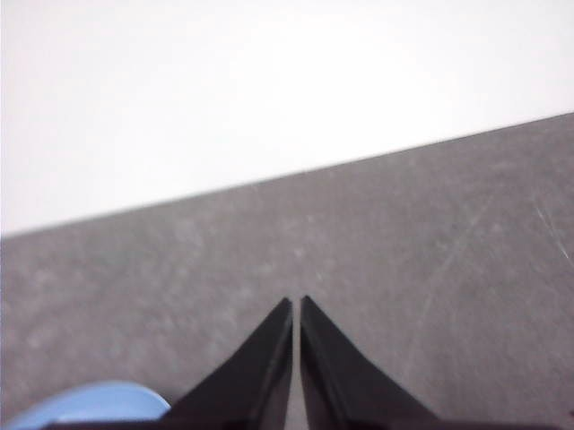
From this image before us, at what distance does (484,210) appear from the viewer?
0.49 metres

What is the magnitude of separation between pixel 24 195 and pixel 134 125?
0.885ft

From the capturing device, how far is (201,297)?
18.52 inches

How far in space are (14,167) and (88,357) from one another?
1.622 ft

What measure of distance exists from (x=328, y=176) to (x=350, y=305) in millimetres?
344

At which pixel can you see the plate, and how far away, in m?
[91, 406], 0.342 m

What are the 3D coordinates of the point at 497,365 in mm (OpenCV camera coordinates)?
(151, 114, 302)

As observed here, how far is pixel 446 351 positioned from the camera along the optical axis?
0.33 m

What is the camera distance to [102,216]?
79.2 centimetres

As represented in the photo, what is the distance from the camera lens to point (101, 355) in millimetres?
422

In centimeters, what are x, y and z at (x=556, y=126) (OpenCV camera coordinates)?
(42.9, -14.3, 66.4)

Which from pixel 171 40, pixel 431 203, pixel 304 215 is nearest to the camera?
pixel 431 203

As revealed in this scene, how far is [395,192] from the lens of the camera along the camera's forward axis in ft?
1.95

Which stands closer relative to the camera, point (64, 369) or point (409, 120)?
point (64, 369)

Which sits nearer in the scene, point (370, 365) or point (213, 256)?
point (370, 365)

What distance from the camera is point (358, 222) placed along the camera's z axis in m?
0.54

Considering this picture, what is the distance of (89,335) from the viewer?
456 millimetres

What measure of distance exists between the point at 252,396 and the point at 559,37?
76.3 centimetres
